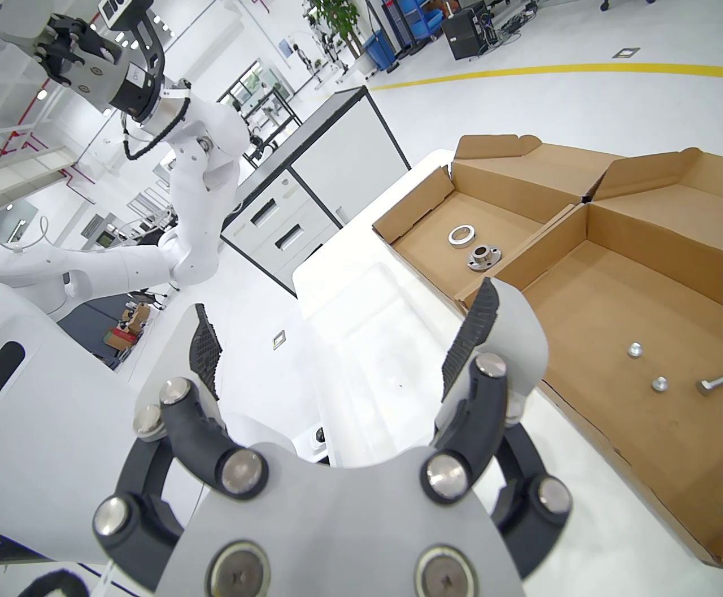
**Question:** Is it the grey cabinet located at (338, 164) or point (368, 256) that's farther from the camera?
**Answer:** The grey cabinet located at (338, 164).

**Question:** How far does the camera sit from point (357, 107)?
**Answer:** ~0.904 metres.

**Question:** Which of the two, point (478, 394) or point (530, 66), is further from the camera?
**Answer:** Point (530, 66).

